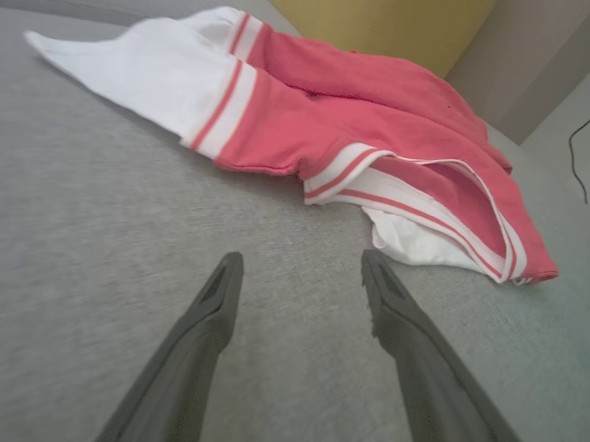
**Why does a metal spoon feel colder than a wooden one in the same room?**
Metal conducts heat away from your hand faster than wood does.

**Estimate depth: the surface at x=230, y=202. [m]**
0.138 m

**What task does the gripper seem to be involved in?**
Picking up or folding clothing

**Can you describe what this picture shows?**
A two-fingered gripper is open above a grey surface where a crumpled red and white garment with striped trim lies, with a yellow object behind it.

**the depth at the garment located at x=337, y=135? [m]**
0.163 m

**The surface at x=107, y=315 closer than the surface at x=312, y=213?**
yes

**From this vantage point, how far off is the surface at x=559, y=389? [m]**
0.158 m

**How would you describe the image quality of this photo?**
The photo looks hazy and soft, with muted contrast and blur toward the left side.

